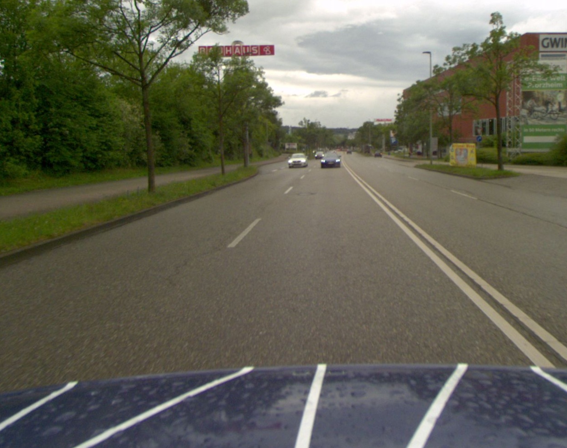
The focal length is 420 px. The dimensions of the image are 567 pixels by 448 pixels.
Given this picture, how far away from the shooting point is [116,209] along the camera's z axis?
1181 cm

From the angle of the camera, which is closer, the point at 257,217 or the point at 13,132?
the point at 257,217

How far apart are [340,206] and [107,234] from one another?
6119 mm

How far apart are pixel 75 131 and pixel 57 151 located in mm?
1330

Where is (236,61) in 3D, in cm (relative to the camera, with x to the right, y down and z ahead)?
(-255, -854, 2143)

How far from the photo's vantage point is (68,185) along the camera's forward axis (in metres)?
19.9

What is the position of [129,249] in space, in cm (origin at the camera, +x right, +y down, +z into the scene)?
(-280, 43, 809)

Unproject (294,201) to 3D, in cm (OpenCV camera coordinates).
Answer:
(35, -74, 1401)

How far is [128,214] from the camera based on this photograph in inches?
448

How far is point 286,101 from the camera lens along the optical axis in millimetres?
33248

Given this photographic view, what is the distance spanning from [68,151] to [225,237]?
16.5 m

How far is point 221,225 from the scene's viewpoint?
10192 mm

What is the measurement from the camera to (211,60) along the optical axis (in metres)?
21.9

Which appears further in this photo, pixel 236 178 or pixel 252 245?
pixel 236 178

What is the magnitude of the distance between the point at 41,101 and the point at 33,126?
6.43ft

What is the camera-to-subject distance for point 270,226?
9577 millimetres

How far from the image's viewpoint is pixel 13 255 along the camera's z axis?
24.4 feet

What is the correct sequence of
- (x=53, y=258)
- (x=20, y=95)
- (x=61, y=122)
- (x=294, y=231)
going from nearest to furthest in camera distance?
(x=53, y=258) < (x=294, y=231) < (x=20, y=95) < (x=61, y=122)

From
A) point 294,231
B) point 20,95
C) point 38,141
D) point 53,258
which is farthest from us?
point 38,141

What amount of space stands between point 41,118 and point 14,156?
93.6 inches

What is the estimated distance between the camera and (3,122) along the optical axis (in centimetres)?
1732

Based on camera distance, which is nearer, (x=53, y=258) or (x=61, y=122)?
(x=53, y=258)

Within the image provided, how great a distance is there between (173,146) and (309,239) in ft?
90.0
